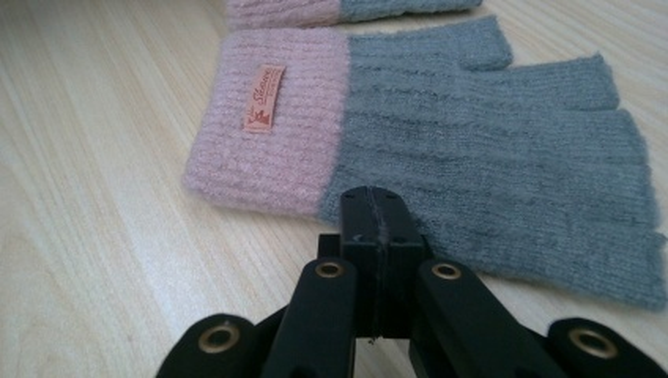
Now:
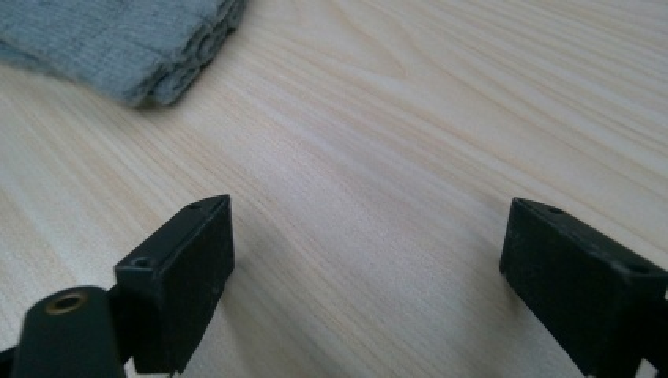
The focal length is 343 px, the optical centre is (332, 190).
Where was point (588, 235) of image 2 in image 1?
on the gripper
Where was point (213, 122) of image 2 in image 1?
hidden
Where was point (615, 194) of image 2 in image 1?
out of view
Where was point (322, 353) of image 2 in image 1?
out of view
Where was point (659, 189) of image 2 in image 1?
out of view
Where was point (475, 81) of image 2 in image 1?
out of view
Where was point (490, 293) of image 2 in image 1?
out of view
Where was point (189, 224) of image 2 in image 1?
on the gripper
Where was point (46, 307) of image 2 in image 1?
on the gripper
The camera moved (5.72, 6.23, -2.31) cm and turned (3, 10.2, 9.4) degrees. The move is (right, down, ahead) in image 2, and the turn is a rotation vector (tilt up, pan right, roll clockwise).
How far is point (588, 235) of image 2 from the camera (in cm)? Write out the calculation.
Same point in image 1: it moves with the camera, so can't triangulate
Depth by eye ≈ 7.0 cm
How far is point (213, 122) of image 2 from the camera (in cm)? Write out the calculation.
Same point in image 1: hidden, so can't triangulate
Depth by eye ≈ 13.1 cm
